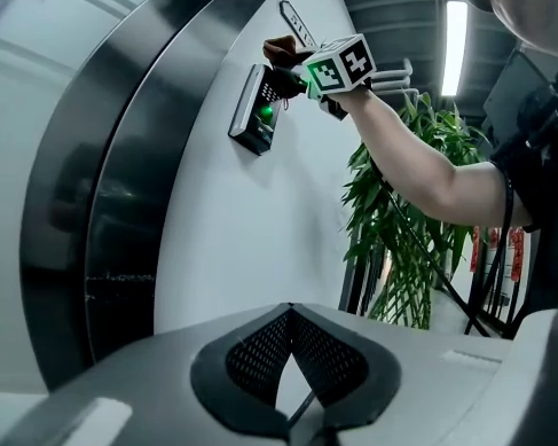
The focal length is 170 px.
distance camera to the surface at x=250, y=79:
12 in
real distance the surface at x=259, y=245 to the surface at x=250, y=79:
14 in
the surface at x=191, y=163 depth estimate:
10 in
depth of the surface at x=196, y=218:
10 in
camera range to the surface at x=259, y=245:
15 in
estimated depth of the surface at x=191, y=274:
10 in
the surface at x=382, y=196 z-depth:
22 in
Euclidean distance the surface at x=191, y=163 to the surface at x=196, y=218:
3 in
